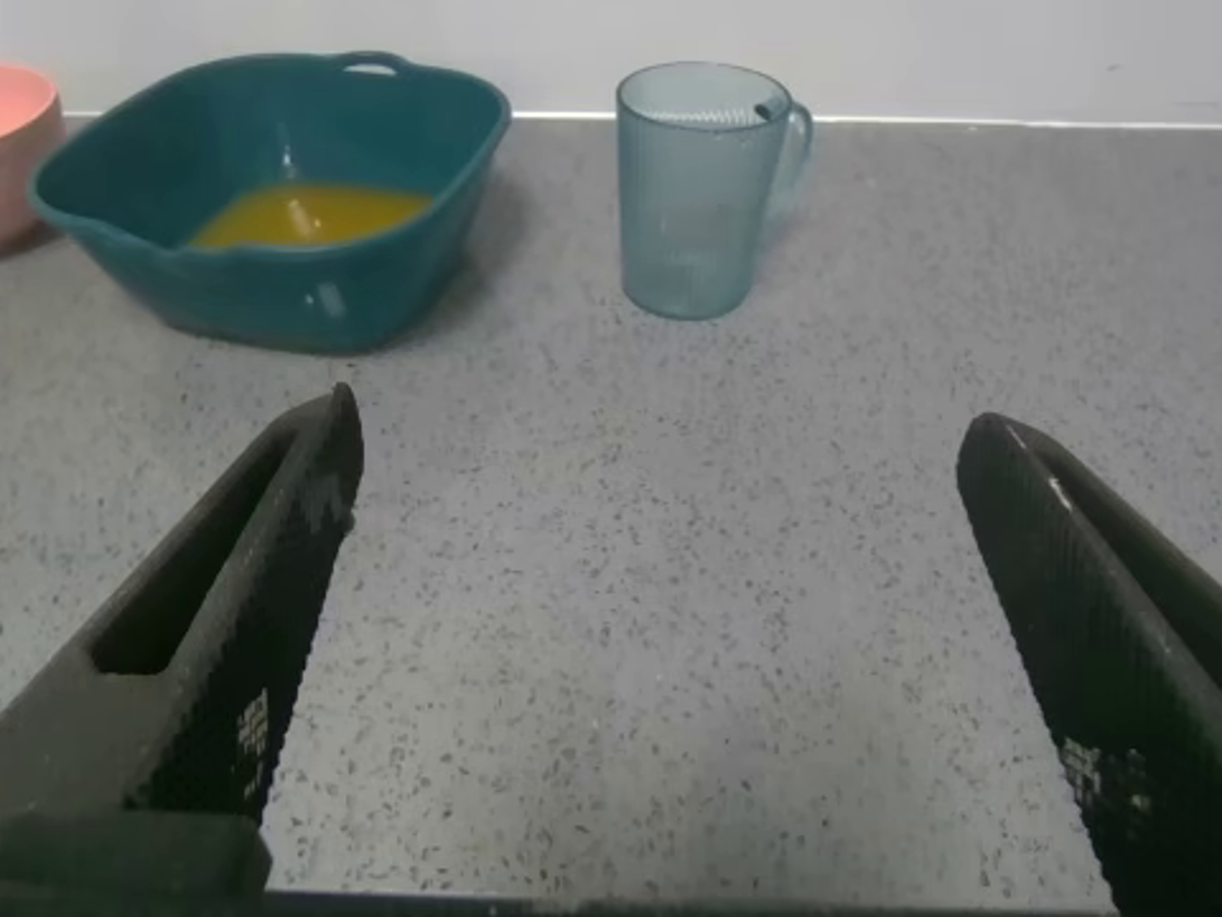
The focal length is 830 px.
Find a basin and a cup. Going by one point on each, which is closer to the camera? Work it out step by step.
Basin: at (138, 205), depth ≈ 45.2 cm
Cup: at (703, 189), depth ≈ 38.8 cm
Comparison: 38.8 < 45.2
Closer: cup
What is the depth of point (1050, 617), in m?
0.098
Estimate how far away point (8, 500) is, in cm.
35.5
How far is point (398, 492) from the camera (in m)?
0.360
